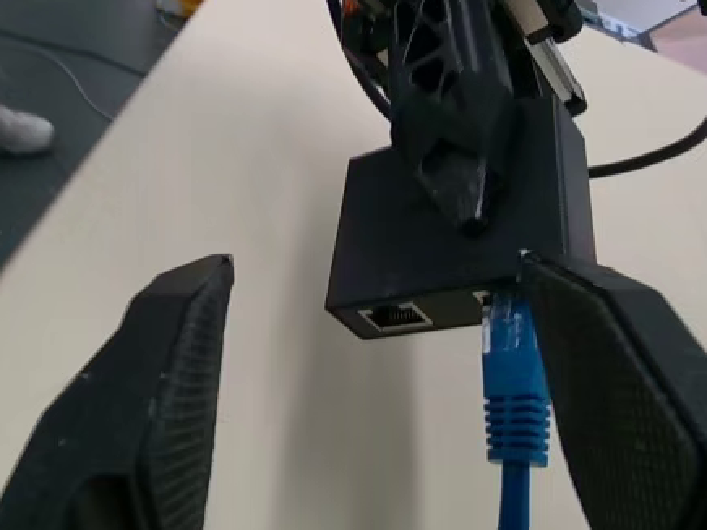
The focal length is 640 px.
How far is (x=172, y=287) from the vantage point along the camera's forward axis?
83 mm

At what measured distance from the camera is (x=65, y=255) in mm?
238

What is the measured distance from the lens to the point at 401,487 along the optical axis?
0.24 metres

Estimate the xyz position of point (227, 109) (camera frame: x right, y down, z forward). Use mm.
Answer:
(-67, -83, 333)

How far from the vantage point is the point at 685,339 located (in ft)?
0.24

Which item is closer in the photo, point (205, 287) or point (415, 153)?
point (205, 287)

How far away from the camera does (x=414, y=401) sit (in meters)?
0.27

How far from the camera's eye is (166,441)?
6.4 centimetres

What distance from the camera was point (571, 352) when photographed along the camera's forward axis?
0.09m

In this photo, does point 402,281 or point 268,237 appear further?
point 268,237

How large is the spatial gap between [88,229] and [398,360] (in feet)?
0.46

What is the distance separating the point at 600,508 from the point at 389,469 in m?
0.17

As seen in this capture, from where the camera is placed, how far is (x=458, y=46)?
140 mm

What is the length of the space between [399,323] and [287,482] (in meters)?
0.10

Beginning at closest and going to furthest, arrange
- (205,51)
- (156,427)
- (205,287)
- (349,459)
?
1. (156,427)
2. (205,287)
3. (349,459)
4. (205,51)

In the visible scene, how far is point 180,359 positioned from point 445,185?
0.08 m

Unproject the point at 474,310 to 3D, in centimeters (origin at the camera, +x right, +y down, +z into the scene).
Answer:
(2.6, 1.0, 14.0)
